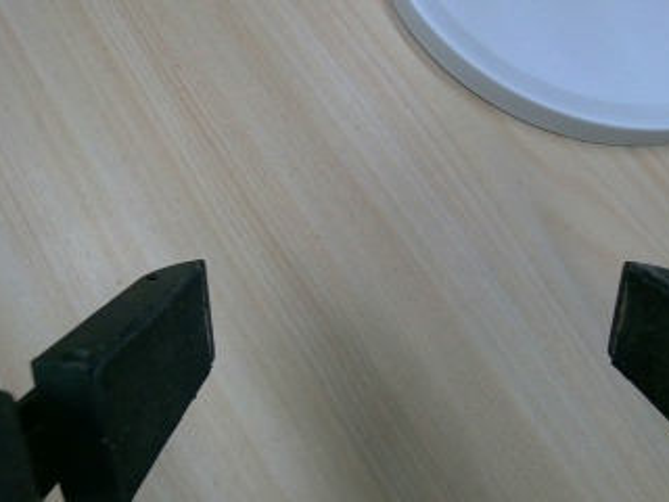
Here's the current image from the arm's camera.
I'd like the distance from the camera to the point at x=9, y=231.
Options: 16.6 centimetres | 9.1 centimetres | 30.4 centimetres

16.6 centimetres

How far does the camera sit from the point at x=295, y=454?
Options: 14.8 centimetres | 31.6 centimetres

14.8 centimetres

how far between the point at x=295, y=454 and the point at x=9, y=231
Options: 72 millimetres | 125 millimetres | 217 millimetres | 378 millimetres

125 millimetres

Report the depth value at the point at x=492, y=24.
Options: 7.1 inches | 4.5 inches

7.1 inches

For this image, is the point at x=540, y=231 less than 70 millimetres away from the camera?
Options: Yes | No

No

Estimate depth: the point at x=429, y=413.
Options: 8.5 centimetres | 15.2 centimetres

15.2 centimetres

